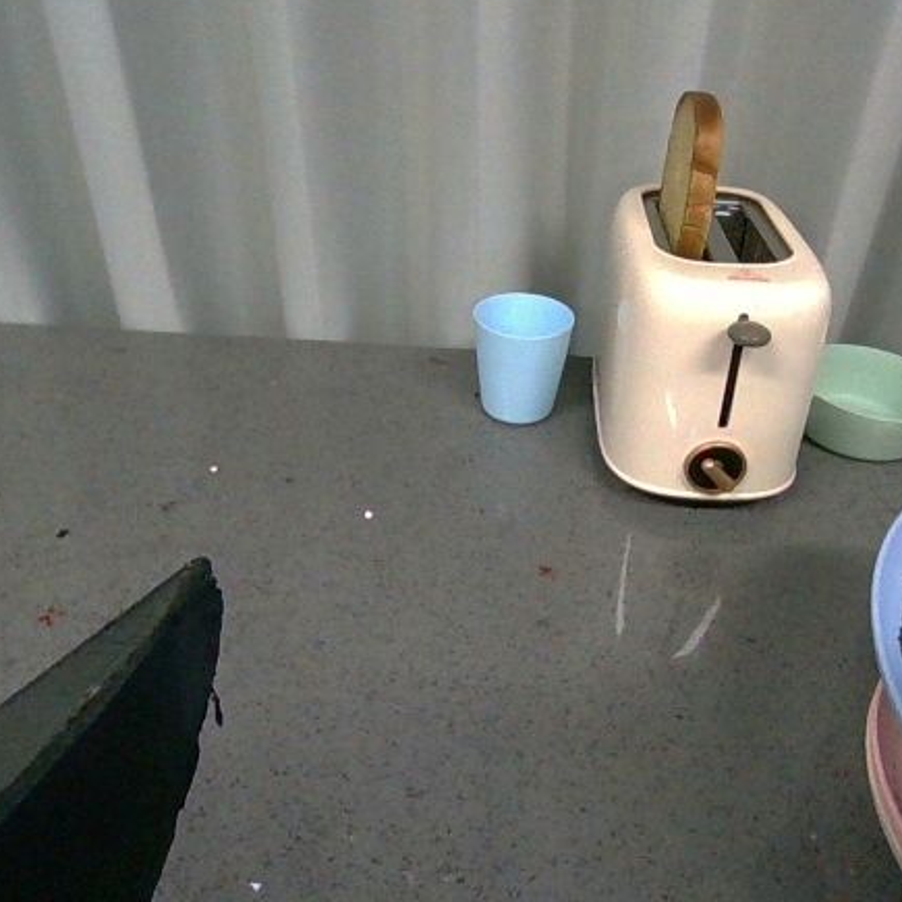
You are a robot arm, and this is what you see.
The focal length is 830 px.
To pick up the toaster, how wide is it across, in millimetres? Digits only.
141

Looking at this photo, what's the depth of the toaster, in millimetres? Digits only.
508

